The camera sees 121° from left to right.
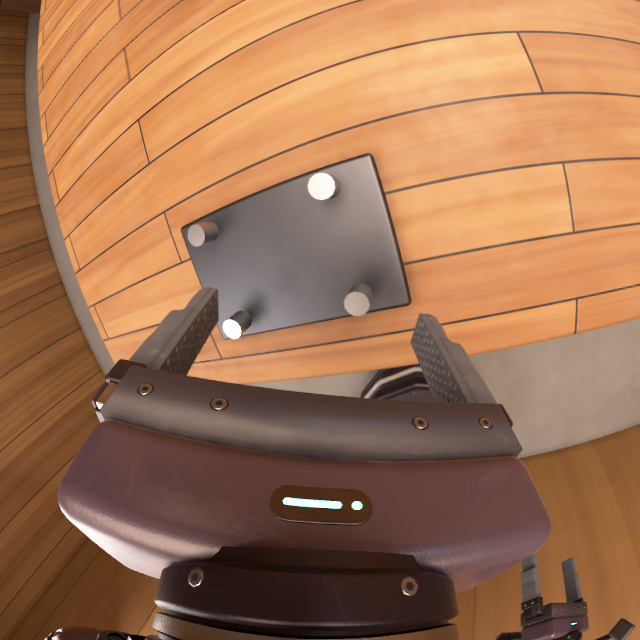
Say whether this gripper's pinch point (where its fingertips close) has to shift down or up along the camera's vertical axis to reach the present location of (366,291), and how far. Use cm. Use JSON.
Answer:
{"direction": "up", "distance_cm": 2.0}

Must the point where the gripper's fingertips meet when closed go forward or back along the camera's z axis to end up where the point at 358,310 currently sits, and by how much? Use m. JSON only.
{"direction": "forward", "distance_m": 0.068}

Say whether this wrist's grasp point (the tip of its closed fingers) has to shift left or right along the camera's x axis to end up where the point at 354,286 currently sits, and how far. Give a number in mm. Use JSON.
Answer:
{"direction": "right", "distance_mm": 29}

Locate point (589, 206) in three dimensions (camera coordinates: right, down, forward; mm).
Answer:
(227, -96, 170)

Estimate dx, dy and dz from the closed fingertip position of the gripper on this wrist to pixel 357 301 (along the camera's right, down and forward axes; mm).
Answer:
(30, -12, 65)

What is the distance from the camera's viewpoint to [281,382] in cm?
135.9

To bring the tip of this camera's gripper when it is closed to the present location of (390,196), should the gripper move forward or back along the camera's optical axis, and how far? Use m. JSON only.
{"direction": "forward", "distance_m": 0.058}

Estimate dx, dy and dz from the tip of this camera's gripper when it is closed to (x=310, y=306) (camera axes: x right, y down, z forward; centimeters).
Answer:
(-0.7, -1.0, 10.6)

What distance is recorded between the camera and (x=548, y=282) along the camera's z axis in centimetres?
20.8

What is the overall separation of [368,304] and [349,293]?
1.7 centimetres

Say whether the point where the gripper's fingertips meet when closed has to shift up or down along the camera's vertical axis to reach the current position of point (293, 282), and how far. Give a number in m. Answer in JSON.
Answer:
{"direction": "up", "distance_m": 0.031}

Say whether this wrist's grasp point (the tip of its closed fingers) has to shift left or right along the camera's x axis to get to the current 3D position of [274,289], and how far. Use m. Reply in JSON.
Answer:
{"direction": "left", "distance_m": 0.040}

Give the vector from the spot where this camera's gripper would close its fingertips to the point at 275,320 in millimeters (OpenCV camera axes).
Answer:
(-41, 3, 122)

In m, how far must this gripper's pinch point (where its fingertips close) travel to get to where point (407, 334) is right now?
0.13

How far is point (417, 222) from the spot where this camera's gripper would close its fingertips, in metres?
0.12

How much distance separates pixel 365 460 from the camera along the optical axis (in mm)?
62

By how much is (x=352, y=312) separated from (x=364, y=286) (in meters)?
0.02

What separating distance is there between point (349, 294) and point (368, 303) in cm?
1.6

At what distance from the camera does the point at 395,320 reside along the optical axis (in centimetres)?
26.3

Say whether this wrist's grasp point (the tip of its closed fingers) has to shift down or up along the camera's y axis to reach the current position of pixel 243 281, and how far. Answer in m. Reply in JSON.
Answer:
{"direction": "up", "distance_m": 0.034}
